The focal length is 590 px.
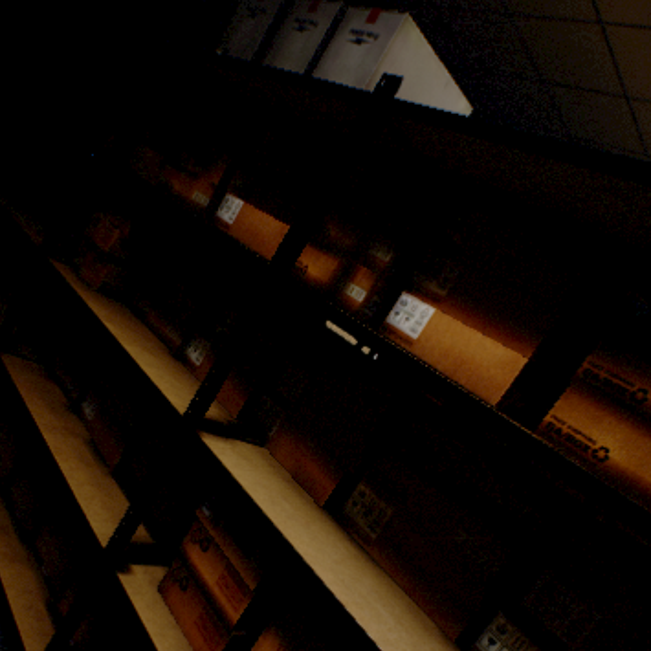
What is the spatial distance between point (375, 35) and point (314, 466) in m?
1.14

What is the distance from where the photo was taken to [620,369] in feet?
3.42

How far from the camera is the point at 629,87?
3.07 meters

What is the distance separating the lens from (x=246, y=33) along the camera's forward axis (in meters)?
2.05

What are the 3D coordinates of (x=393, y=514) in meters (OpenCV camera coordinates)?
(0.15, 0.42, 1.25)

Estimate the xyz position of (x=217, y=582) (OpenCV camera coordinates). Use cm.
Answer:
(-25, 59, 126)

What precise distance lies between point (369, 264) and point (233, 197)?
2.33ft

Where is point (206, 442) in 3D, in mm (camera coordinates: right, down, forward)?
(-276, 278, 1320)

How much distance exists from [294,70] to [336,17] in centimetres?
17

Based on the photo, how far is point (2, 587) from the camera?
1.65m

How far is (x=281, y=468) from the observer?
1.46 metres

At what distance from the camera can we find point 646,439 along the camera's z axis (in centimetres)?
97

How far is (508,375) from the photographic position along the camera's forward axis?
3.95ft

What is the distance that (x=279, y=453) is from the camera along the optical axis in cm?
150

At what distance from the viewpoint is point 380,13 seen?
172 centimetres

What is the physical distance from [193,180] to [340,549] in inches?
58.5

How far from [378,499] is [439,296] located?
19.3 inches
